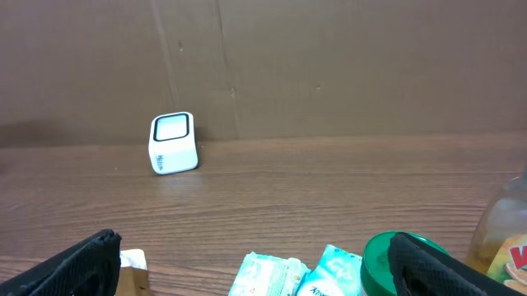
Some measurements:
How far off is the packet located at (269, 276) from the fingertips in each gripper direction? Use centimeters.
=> Should be 1 cm right, 16 cm down and 12 cm forward.
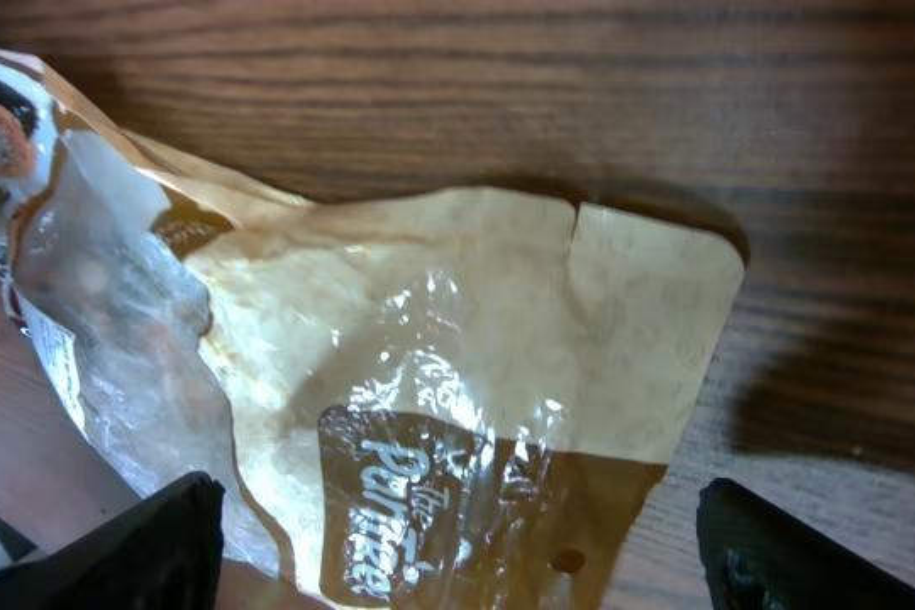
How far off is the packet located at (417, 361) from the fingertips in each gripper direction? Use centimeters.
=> Should be 1 cm left, 1 cm up and 3 cm forward.
